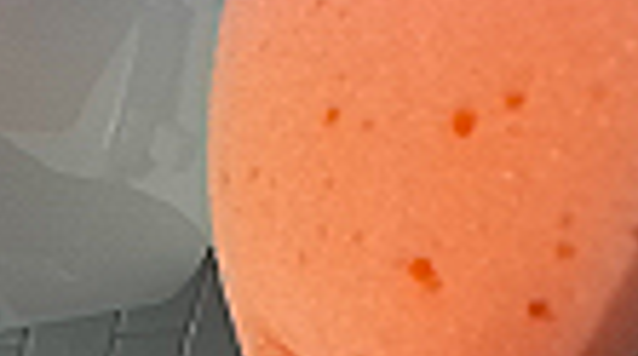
The point at (123, 295) appears at a camera distance of 308 millimetres.
The camera sees the point at (94, 221) at a depth of 262 millimetres.
Of the point at (140, 255) and the point at (66, 180), the one nearer the lens is the point at (66, 180).
The point at (25, 284) lies at roughly 264 millimetres from the camera.
Measured from the camera, the point at (77, 31) is 224 millimetres away.
